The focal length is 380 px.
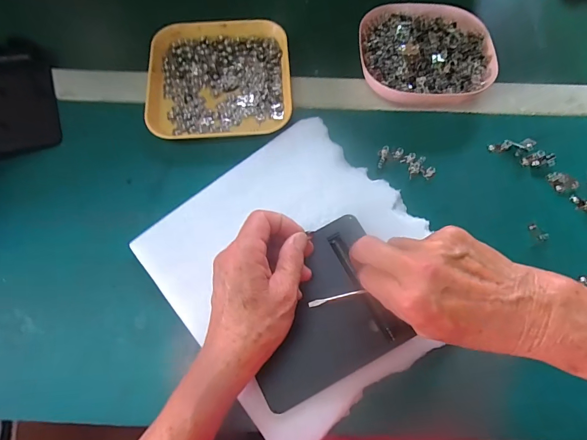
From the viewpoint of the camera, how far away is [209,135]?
380mm

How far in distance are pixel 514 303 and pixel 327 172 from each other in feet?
0.63

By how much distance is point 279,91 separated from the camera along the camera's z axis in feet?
1.29

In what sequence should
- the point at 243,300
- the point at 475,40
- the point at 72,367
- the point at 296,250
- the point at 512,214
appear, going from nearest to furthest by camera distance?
the point at 243,300 → the point at 296,250 → the point at 72,367 → the point at 512,214 → the point at 475,40

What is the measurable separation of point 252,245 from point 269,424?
0.455 feet

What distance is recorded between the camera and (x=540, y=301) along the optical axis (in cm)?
23.0

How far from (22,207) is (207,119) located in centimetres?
19.6

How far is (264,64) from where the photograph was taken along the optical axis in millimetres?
401

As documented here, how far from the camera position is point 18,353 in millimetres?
315

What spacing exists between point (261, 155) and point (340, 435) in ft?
0.92

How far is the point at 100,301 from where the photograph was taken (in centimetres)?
33.1

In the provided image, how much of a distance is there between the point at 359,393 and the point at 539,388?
167 mm

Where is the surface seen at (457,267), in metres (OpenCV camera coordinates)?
(0.104, 0.030, 0.239)

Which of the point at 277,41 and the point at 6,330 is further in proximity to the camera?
the point at 277,41

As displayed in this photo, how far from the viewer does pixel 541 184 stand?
0.36m

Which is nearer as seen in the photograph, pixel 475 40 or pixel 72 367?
pixel 72 367

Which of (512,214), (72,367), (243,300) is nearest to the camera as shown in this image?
(243,300)

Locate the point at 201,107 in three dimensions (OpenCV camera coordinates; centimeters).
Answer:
(-9.5, -11.7, 38.9)

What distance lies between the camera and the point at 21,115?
37.9 centimetres

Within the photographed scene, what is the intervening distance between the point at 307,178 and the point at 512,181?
19.9 cm

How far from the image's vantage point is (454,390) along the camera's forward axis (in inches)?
14.32

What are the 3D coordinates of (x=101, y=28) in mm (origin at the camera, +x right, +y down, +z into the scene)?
(-285, -283, 555)
